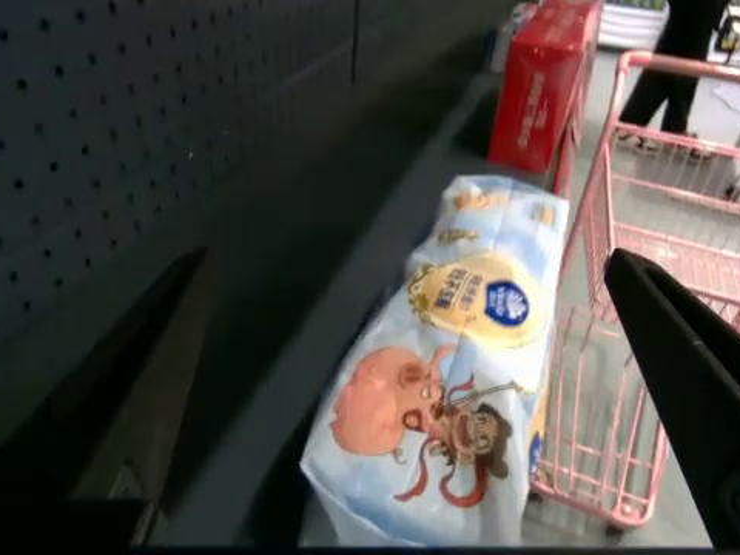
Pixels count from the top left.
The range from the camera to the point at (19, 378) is 30.0 cm.
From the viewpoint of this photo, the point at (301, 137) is 57.5 cm away.
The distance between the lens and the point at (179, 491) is 25.6 cm.
